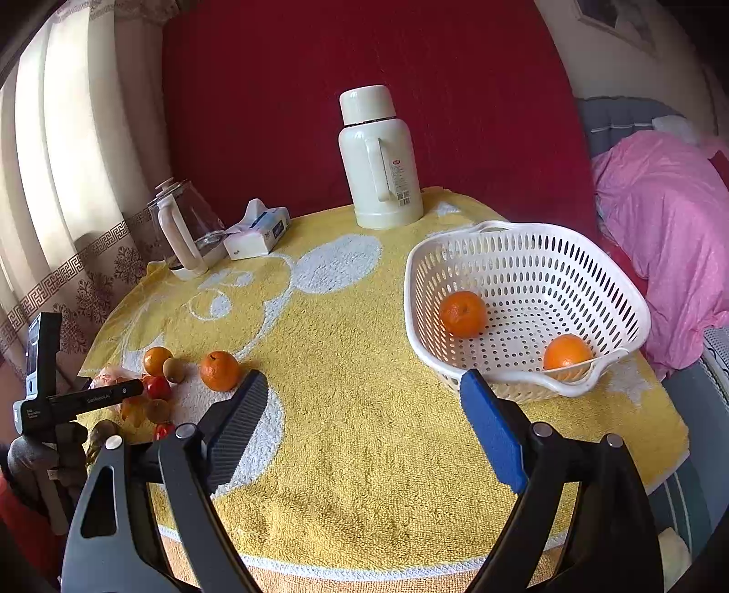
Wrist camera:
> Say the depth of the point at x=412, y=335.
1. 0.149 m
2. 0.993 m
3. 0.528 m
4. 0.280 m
1.
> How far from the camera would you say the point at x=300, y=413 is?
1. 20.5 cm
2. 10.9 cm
1.
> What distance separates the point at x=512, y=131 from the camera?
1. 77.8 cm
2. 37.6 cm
1.
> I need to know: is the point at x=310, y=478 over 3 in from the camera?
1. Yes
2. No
1.
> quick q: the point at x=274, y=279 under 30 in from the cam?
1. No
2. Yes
2.
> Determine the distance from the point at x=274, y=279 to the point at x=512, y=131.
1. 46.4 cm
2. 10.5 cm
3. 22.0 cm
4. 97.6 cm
4.
